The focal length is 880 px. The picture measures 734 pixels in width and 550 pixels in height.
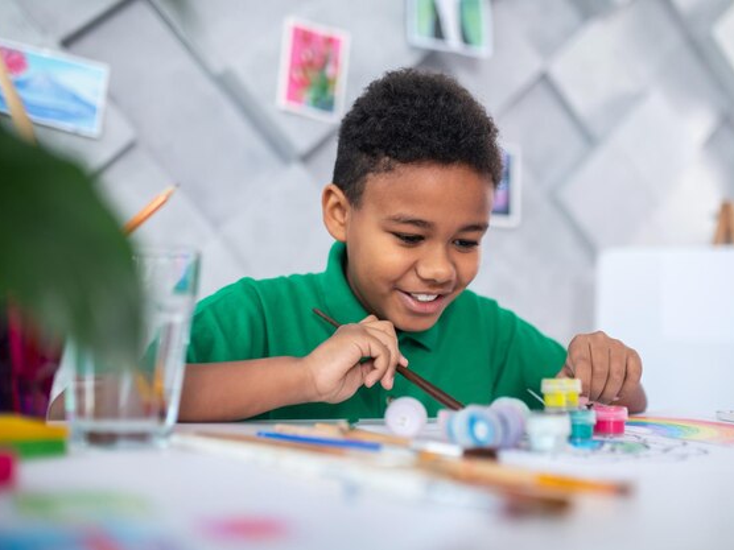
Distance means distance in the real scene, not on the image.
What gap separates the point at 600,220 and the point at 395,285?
43.5 inches

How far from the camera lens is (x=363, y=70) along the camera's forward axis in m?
1.59

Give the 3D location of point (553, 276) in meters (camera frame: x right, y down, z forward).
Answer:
(0.39, 0.00, 1.83)

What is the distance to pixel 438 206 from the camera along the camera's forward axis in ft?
2.78

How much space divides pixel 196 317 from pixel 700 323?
1.01 metres

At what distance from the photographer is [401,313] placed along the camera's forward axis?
0.92 meters

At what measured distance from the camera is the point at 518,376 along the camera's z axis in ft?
3.43

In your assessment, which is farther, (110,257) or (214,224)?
(214,224)

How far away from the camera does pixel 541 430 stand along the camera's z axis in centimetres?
49

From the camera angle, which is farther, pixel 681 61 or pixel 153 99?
pixel 681 61

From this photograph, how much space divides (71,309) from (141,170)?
4.07ft

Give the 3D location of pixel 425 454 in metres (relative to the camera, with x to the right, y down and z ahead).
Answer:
(0.03, 0.09, 0.44)

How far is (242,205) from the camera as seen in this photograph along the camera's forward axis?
4.86 feet

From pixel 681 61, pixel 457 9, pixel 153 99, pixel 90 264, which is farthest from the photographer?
pixel 681 61

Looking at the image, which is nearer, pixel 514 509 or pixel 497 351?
pixel 514 509

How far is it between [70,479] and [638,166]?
1756mm

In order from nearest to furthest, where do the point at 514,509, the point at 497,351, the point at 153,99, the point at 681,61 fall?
the point at 514,509 → the point at 497,351 → the point at 153,99 → the point at 681,61

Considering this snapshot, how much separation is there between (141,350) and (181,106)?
126 cm

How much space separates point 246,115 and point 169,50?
16 centimetres

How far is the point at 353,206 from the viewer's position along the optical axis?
946mm

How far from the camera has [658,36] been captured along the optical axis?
6.41ft

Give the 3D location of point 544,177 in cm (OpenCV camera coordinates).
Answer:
(37, -20, 182)

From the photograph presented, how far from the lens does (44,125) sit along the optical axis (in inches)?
50.9
